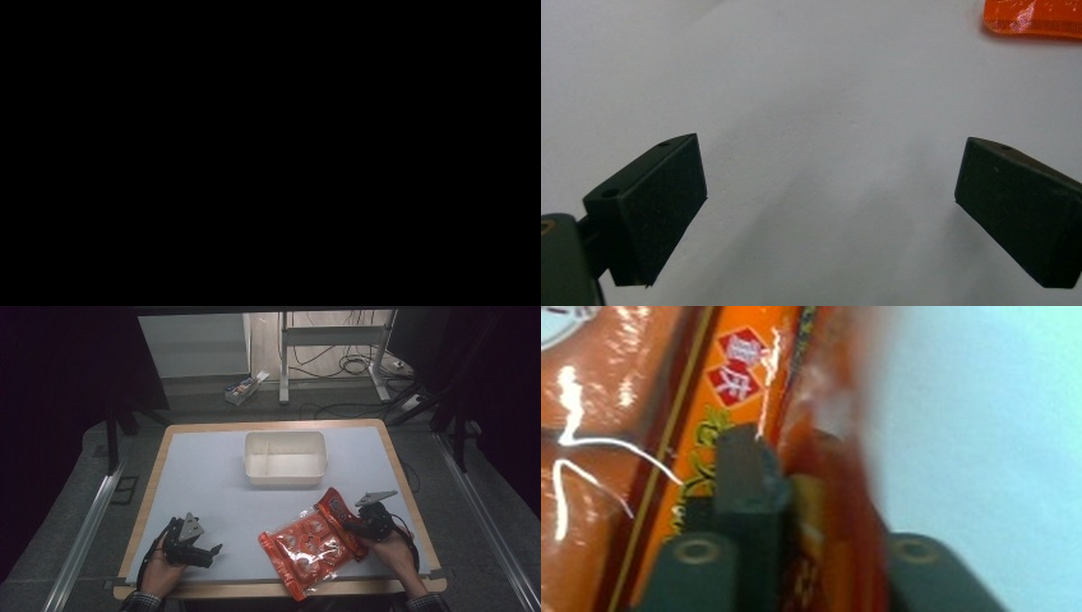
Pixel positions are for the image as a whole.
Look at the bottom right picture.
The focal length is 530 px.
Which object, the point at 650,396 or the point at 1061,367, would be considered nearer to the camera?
the point at 650,396

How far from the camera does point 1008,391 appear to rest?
14.3 centimetres

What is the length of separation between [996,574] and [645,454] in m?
0.084

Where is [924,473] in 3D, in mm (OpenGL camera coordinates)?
(27, -4, -138)

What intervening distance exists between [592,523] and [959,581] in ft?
0.210

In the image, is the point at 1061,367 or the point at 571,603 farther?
the point at 1061,367

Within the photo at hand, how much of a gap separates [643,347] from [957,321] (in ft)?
0.283

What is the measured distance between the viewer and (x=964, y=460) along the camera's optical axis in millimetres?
139

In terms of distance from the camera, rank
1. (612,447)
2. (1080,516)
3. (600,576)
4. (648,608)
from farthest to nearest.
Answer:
(1080,516) > (612,447) > (600,576) > (648,608)

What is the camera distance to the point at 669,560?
7.0 centimetres

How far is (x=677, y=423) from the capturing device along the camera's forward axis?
98 mm

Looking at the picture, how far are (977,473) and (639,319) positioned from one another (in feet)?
0.298

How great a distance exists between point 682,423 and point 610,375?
29 mm

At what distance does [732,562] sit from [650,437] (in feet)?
0.118

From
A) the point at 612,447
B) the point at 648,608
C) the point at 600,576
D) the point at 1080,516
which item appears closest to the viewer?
the point at 648,608

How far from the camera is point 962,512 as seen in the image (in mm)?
134

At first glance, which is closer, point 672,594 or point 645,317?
point 672,594

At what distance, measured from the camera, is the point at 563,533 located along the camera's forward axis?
10.1 centimetres

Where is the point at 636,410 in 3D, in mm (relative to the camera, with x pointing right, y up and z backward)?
(-36, 10, -103)

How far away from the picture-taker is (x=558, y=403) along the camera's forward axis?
0.110 meters

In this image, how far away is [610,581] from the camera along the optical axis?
0.085 meters

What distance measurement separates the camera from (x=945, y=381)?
0.146 meters

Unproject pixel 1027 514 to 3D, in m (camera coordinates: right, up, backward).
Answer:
(0.049, -0.013, -0.132)
